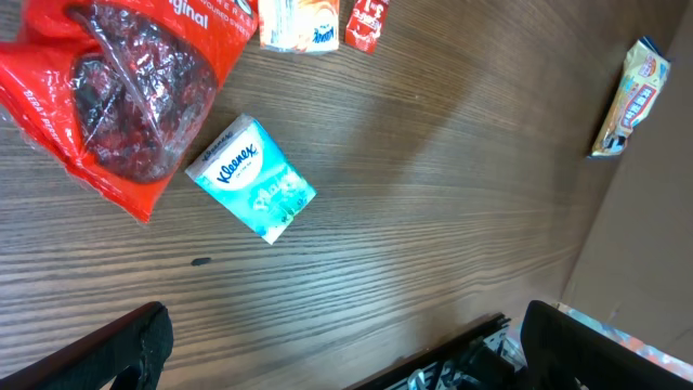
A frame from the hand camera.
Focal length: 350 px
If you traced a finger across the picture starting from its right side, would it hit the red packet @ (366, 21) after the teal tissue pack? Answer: No
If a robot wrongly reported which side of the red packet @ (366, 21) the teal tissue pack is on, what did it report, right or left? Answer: Right
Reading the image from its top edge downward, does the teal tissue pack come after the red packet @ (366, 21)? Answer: Yes
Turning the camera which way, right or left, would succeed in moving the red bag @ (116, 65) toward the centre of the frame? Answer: Left
